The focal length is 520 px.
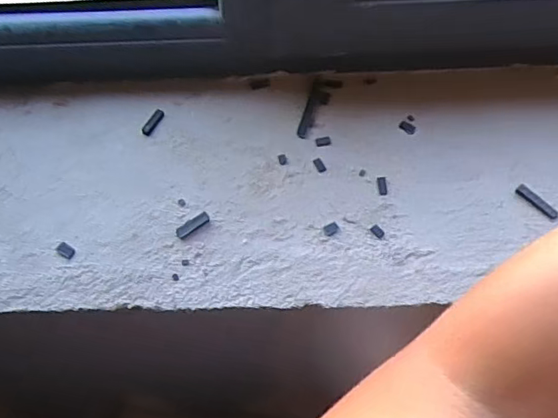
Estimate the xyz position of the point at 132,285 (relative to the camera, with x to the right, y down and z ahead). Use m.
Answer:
(-0.119, 0.062, 0.410)

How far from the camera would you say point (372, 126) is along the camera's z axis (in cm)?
48.9

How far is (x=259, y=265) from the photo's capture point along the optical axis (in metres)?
0.42

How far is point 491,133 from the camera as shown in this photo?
492 millimetres

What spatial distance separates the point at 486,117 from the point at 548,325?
0.34 meters

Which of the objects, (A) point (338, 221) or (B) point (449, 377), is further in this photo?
(A) point (338, 221)

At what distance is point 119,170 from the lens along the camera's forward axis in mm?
455

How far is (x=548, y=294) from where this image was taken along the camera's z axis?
0.20m

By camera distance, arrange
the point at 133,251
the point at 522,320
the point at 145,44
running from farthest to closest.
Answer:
the point at 145,44
the point at 133,251
the point at 522,320

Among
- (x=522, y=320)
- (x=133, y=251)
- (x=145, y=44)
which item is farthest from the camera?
(x=145, y=44)

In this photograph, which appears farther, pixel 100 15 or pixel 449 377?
pixel 100 15

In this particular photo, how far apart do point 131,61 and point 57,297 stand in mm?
228

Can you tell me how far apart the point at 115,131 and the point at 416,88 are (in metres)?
0.29

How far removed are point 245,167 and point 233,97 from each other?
0.263 feet

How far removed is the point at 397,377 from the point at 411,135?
0.31m

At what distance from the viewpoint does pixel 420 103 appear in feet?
1.66

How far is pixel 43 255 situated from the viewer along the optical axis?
1.361 ft

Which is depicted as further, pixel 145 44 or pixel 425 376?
pixel 145 44

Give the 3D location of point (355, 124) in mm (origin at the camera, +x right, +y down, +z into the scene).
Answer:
(70, -78, 490)

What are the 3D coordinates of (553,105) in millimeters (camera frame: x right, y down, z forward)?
(258, -97, 512)

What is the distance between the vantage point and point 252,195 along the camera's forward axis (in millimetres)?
453

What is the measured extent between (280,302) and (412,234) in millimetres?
128

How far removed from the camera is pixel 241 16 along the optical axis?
0.43 m
